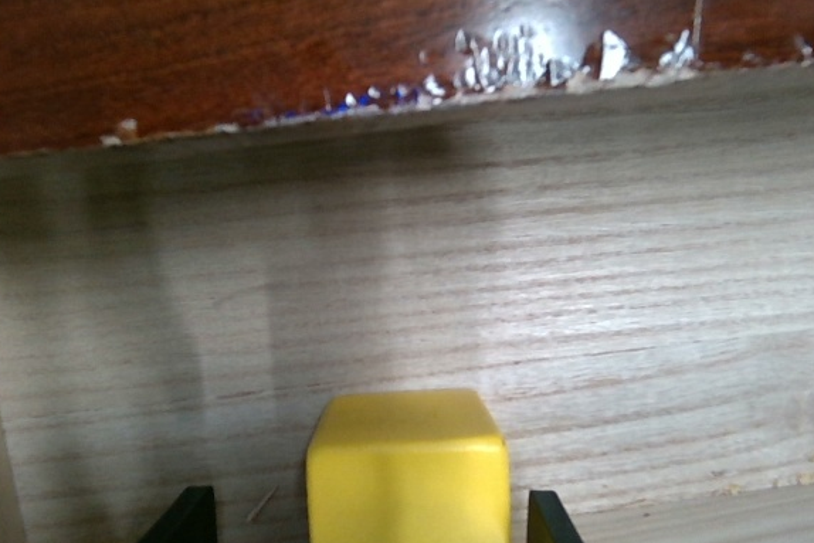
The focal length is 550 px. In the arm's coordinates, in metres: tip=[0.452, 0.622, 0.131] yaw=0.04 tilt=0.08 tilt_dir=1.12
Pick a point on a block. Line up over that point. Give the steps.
Block: pixel (407, 509)
Going straight down, the gripper lands at: (377, 505)
Error right in the image ≈ 0.008 m
Error up in the image ≈ 0.010 m
Image right, in the arm's axes = (cos(yaw), sin(yaw)) = (cos(0.04), sin(0.04)) = (0.999, 0.040)
Image up, in the arm's axes = (-sin(yaw), cos(yaw)) = (-0.040, 0.999)
Move = error right × image right + error up × image up = 0.008 × (0.999, 0.040) + 0.010 × (-0.040, 0.999) = (0.008, 0.010) m
New position = tip + move = (0.452, 0.622) + (0.008, 0.010) = (0.460, 0.632) m
Distance to move = √(0.008² + 0.010²) = 0.013 m
Lined up to begin with (within 0.02 m)? 0.013 < 0.02, so yes
